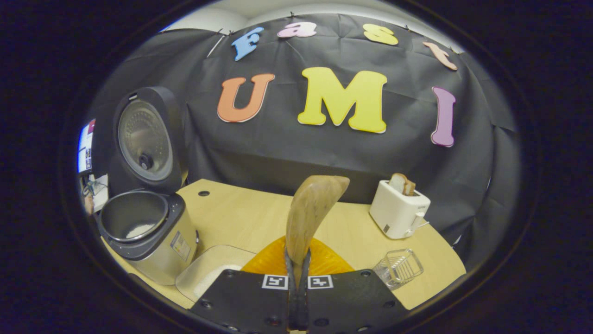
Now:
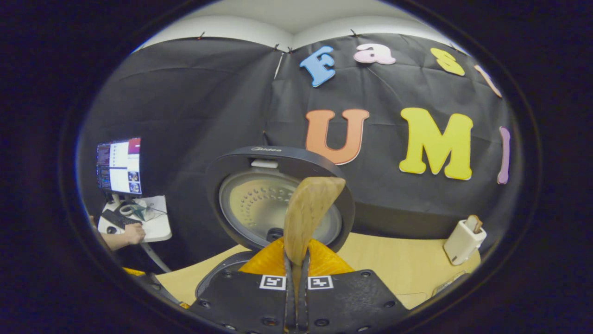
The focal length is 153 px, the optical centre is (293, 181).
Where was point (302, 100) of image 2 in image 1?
[223, 72]
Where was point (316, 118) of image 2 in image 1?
[229, 85]
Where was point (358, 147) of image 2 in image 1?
[260, 104]
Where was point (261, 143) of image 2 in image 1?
[184, 113]
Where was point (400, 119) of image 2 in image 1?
[301, 78]
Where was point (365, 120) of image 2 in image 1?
[270, 82]
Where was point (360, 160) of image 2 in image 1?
[261, 116]
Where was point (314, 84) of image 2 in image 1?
[236, 58]
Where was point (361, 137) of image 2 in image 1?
[263, 96]
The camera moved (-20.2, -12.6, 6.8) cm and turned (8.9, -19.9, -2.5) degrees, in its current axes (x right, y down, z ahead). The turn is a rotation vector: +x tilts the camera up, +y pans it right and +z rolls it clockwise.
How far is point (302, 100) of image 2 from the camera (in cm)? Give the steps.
In image 1: (223, 72)
Lens distortion: too large to triangulate
Depth ≈ 79.4 cm
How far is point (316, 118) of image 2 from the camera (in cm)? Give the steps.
In image 1: (229, 85)
Lens distortion: too large to triangulate
Depth ≈ 75.0 cm
